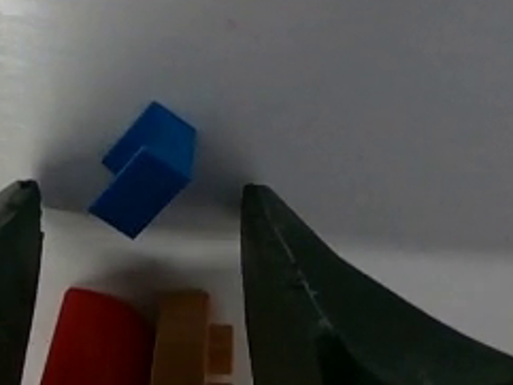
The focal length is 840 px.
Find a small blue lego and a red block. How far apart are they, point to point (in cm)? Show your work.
Small blue lego: at (147, 162), depth ≈ 13.2 cm
Red block: at (96, 375), depth ≈ 14.6 cm
Difference across the image ≈ 4.0 cm
Depth difference = 14.6 − 13.2 = 1.4 cm
Total distance = √(difference across the image² + depth difference²) = √(4.0² + 1.4²) = 4.2 cm
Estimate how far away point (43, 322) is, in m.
0.169
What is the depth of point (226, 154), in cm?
14.6
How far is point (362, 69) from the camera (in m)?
0.136
